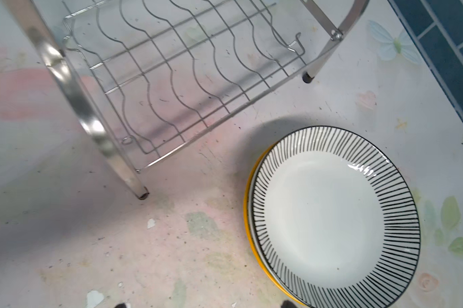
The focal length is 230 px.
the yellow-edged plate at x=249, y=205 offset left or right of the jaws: 5.0cm right
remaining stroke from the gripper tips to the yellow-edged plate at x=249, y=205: 15.1cm
